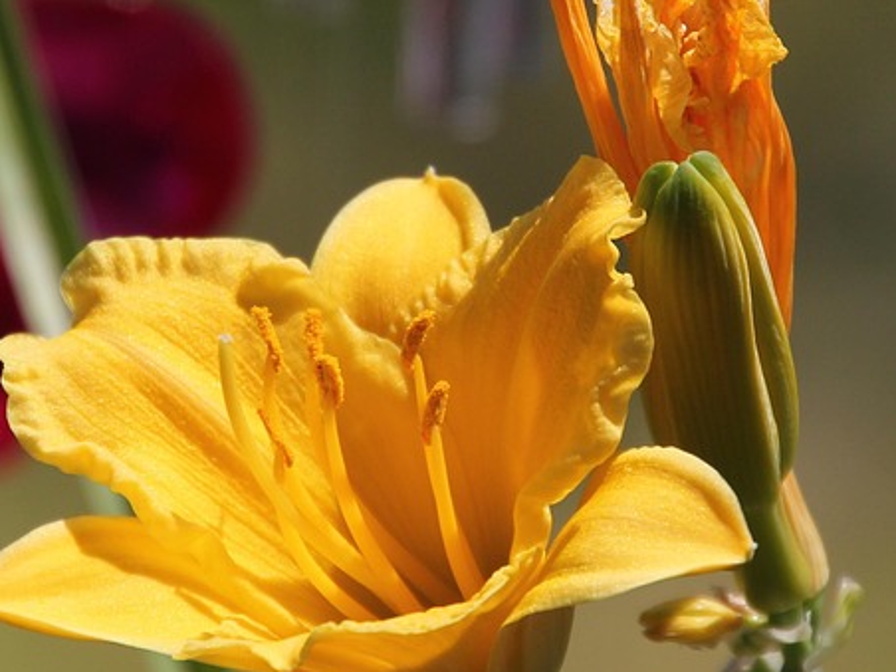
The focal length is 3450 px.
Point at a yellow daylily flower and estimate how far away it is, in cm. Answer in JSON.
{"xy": [355, 447], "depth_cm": 35.6}
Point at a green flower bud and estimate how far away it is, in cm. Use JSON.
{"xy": [724, 361], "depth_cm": 33.1}
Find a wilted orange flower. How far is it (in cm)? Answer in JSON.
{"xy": [684, 48], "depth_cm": 34.0}
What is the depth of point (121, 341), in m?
0.340
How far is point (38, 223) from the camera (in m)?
0.474
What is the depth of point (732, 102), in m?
0.340
